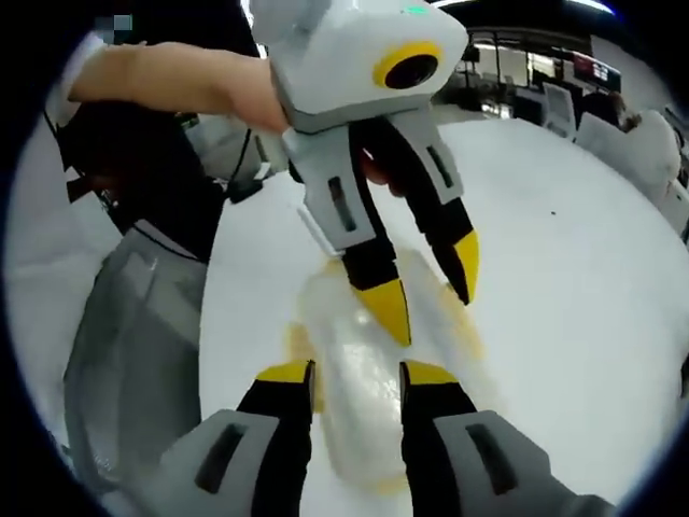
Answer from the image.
Let me know the depth of the surface at [497, 189]. (Unit: inches)
=> 13.2
In this picture, how far from the camera is the surface at [351, 298]? (Unit: inches)
=> 10.1
Work out whether the surface at [289, 279] or the surface at [395, 368] is the more distant one.
=> surface at [289, 279]
